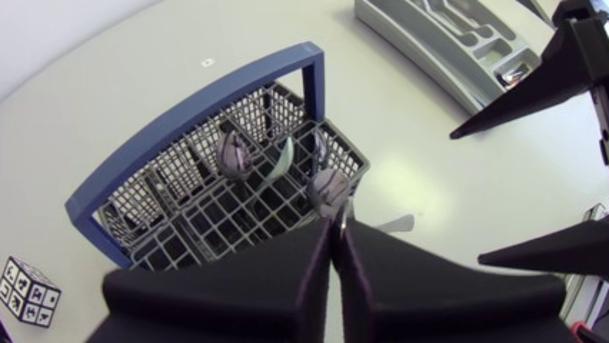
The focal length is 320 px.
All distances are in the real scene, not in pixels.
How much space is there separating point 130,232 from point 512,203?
0.464 m

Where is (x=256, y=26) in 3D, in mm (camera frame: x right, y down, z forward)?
(-92, -264, 549)

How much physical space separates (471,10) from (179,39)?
62.1 centimetres

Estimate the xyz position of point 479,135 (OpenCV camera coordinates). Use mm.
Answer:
(271, -53, 449)

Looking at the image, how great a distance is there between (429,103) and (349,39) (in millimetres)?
188

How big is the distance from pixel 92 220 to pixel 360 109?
1.255 feet

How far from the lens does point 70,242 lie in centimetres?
34.5

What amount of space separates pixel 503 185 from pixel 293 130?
1.068 feet

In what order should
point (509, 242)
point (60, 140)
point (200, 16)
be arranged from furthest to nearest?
1. point (200, 16)
2. point (60, 140)
3. point (509, 242)

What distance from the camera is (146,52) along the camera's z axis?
511mm

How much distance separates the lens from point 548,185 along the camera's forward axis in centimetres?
40.7

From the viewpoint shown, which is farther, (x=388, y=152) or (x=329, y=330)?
(x=388, y=152)

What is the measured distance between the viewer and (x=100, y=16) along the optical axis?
0.529 metres

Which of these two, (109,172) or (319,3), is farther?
(319,3)

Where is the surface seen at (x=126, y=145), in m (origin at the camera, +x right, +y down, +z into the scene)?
(-0.104, -0.013, 0.168)

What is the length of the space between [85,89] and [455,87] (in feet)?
2.053

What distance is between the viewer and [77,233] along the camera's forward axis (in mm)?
352

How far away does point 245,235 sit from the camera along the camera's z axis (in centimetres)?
24.4

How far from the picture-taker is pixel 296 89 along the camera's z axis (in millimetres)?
476

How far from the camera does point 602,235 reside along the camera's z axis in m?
0.095

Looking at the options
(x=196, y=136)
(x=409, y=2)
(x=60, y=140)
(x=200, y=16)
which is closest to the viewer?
(x=196, y=136)

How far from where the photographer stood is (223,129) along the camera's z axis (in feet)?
0.990
